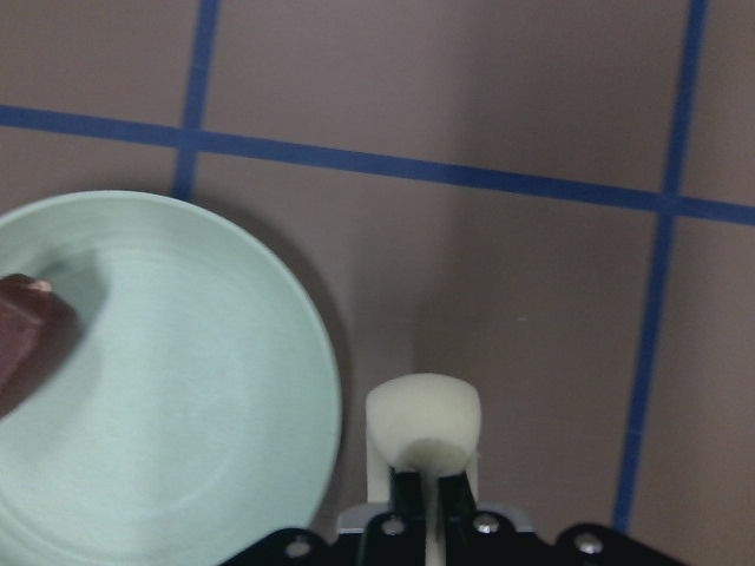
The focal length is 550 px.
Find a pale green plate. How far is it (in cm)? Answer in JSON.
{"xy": [179, 441], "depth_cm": 26.2}
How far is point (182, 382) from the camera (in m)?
0.262
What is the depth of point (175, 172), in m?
0.262
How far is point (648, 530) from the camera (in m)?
0.281
